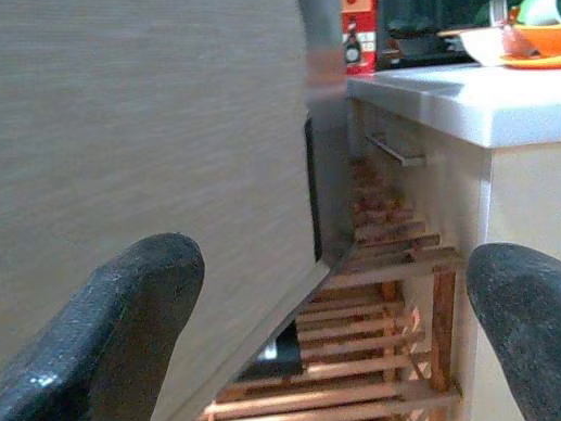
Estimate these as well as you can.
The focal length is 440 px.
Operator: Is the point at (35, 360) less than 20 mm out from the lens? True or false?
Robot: False
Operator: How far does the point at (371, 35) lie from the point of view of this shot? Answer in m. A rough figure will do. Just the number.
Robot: 0.91
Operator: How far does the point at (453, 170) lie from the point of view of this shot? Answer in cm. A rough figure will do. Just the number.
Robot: 48
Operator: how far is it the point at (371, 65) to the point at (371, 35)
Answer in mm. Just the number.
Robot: 61
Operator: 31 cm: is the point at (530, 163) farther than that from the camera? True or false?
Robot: True
